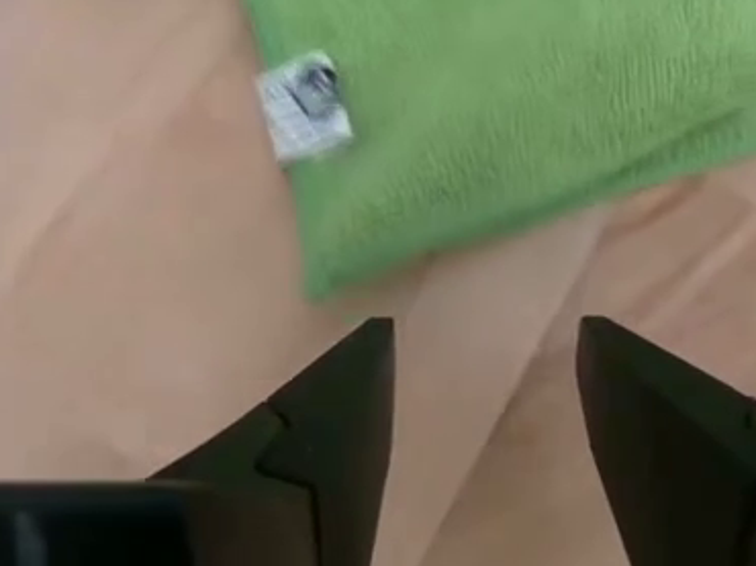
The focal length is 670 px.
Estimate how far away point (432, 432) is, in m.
0.13
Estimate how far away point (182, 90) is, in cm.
14.2
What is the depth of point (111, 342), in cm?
12.8
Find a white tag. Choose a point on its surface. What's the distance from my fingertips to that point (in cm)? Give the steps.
Where the fingertips would meet: pixel (500, 341), depth ≈ 10.9 cm
White tag: pixel (309, 129), depth ≈ 13.9 cm
Ahead = object depth − fingertip depth = 13.9 − 10.9 = 3.0 cm
Right of the fingertips ≈ -3.7 cm
Down from the fingertips ≈ -3.9 cm
Distance = √(ahead² + right² + down²) = √(3.0² + (-3.7)² + (-3.9)²) = 6.2 cm
